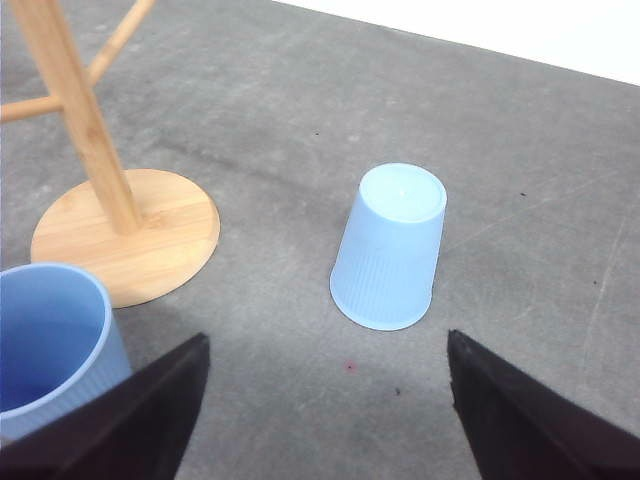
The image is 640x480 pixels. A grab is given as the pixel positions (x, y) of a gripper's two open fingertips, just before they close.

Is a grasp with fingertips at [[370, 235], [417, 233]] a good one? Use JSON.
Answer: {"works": false, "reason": "too_narrow"}

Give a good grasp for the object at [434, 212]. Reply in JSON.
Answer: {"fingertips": [[334, 218], [452, 247]]}

